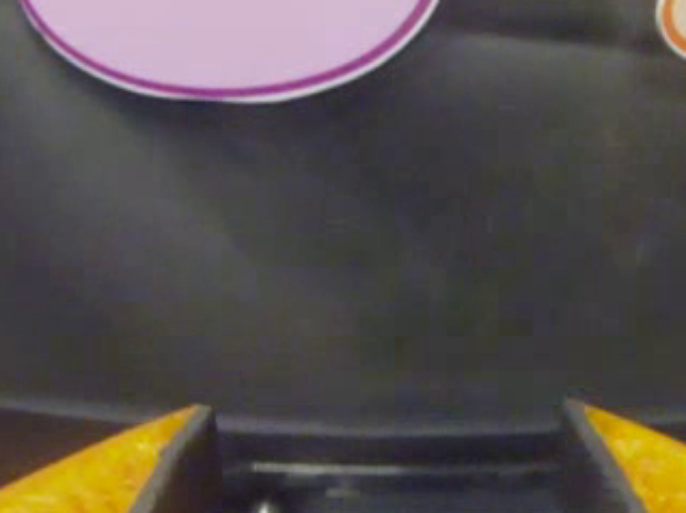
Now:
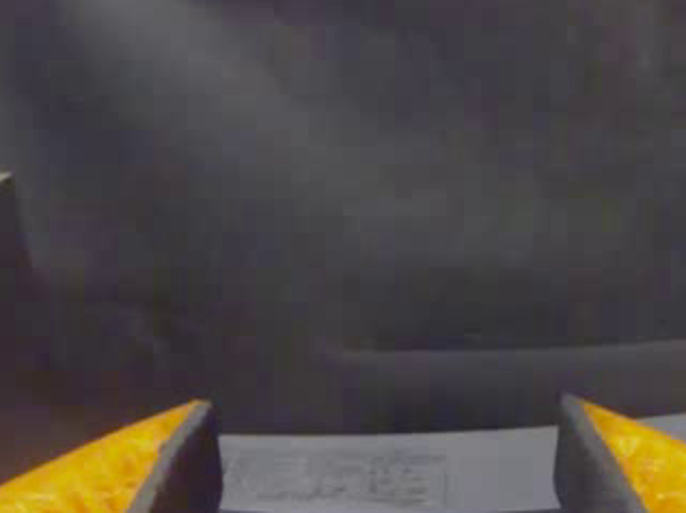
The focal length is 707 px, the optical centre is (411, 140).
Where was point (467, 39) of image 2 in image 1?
[450, 204]
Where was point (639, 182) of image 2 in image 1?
[625, 361]
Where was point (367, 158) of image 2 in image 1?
[323, 322]
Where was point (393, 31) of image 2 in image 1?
[366, 187]
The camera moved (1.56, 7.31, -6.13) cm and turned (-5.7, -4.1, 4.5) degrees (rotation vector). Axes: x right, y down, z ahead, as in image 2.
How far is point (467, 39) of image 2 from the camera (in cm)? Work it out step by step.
In image 1: (450, 204)
Lens distortion: too large to triangulate
Estimated depth ~ 44.8 cm
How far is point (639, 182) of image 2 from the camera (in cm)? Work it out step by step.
In image 1: (625, 361)
Lens distortion: too large to triangulate
Estimated depth ~ 47.5 cm
